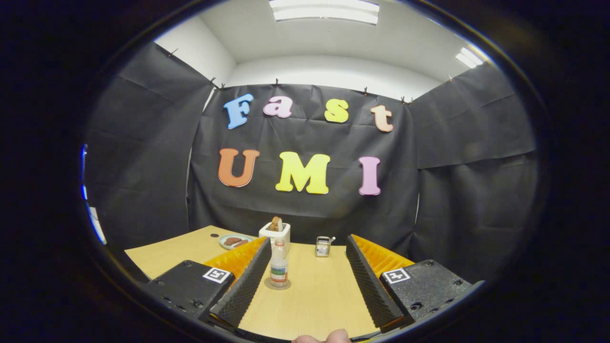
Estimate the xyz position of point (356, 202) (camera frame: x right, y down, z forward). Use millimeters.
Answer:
(306, 184, 975)

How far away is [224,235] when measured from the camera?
76.6 cm

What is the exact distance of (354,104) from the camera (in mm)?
1126

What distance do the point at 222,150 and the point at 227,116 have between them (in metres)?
0.395

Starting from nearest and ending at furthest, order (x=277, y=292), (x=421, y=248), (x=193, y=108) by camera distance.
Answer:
1. (x=277, y=292)
2. (x=421, y=248)
3. (x=193, y=108)

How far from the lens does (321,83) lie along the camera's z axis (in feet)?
3.927

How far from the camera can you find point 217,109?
3.913ft

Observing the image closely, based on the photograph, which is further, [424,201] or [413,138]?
[413,138]

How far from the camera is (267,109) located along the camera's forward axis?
1.156m

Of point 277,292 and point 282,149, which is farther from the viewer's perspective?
point 282,149

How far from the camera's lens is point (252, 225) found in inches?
38.90

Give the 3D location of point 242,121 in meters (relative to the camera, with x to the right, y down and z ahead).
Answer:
(-0.566, -0.544, 1.162)

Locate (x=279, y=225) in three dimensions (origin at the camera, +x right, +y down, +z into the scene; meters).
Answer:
(-0.146, 0.268, 0.730)

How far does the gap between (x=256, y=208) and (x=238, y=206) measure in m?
0.149

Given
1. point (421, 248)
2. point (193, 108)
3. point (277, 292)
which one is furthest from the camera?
point (193, 108)

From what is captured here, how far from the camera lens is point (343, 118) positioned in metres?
1.113

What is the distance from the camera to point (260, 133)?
1125 mm

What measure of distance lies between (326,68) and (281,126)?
95.6cm

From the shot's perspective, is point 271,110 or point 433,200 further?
point 271,110

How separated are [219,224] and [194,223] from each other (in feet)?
0.983

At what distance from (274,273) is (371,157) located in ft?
3.173

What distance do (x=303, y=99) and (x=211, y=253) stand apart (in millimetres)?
1377

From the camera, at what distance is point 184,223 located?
938 millimetres
